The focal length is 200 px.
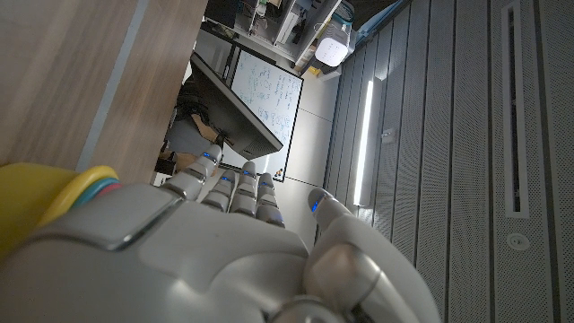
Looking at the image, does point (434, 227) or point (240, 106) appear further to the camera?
point (434, 227)

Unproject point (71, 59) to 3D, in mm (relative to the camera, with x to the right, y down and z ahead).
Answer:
(-155, -72, 146)

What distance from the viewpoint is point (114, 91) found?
0.686 ft

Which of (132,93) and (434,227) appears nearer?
(132,93)

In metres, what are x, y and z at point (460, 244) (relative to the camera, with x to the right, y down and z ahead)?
(1.042, 0.424, 1.168)

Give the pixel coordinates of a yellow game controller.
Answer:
(40, 197)

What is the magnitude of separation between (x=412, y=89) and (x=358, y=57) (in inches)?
44.16

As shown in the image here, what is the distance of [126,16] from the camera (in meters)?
0.196

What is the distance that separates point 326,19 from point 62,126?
2.178 m

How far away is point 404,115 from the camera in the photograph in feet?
5.744

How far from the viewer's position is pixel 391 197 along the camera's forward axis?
1.675 meters

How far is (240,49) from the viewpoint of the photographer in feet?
7.035

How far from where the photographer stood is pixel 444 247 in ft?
4.063

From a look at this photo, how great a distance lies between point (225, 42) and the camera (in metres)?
2.172

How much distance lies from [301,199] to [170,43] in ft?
7.429

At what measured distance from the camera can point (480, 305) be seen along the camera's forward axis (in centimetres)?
103.1

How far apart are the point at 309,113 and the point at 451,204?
5.920ft

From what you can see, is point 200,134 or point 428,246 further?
point 200,134
